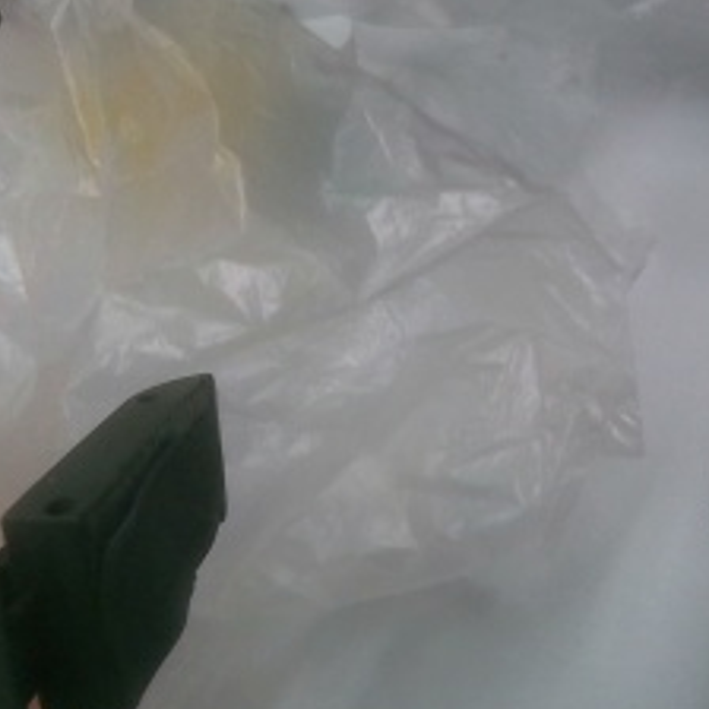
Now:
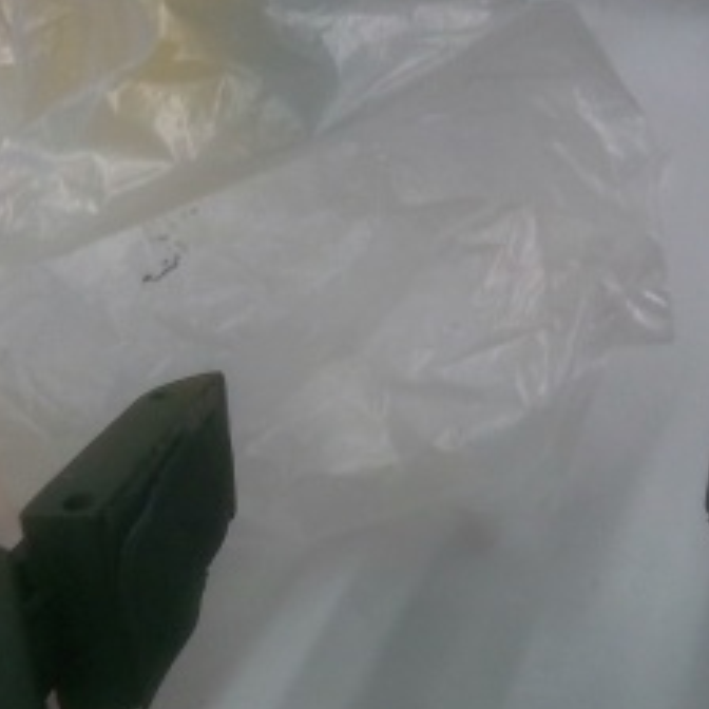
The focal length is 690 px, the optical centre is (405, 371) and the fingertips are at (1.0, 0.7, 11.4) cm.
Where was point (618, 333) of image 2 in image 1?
[599, 448]
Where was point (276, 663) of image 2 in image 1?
out of view
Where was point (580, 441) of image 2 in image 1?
[570, 534]
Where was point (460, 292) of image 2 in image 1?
[469, 404]
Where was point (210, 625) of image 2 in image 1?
[247, 679]
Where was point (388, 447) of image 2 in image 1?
[407, 533]
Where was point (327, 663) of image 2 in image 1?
out of view
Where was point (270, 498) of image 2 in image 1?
[304, 570]
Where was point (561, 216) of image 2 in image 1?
[554, 346]
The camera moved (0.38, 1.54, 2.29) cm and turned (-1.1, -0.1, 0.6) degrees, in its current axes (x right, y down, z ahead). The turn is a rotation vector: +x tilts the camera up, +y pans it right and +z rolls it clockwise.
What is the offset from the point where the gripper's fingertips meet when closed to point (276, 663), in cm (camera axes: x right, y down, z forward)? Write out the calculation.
In image 1: out of view, so can't triangulate
Estimated depth ≈ 13.7 cm
Right of the camera = (x - centre x) * depth / focal length = (276 - 405) * 13.7 / 690 = -2.6 cm
Down from the camera = (y - centre y) * depth / focal length = (663 - 371) * 13.7 / 690 = 5.8 cm
Offset = (right, down, depth) - fingertips = (-2.6, 5.8, 13.7) - (1.0, 0.7, 11.4) = (-3.6, 5.1, 2.3) cm
Between the fingers? no
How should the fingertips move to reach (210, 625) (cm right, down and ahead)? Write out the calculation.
In image 1: (247, 679)
Lens distortion: small
Without the rotation = (247, 679) rotated by (1.1, 0.1, -0.6) degrees = (253, 665)
Shift in x = 253 - 210 = 43 px
Pixels from centre = 253 - 405 = -152 px
Depth = (focal length * move right - pixels from centre * move ahead) / shift = (690 * 0.38 - (-152) * 2.29) / 43 = (262.2 - (-348.08)) / 43 = 610.28 / 43 = 14.2 cm
Right of the camera = (x - centre x) * depth / focal length = (210 - 405) * 14.2 / 690 = -4.0 cm
Down from the camera = (y - centre y) * depth / focal length = (625 - 371) * 14.2 / 690 = 5.2 cm
Offset = (right, down, depth) - fingertips = (-4.0, 5.2, 14.2) - (1.0, 0.7, 11.4) = (-5.0, 4.5, 2.8) cm
Between the fingers? no
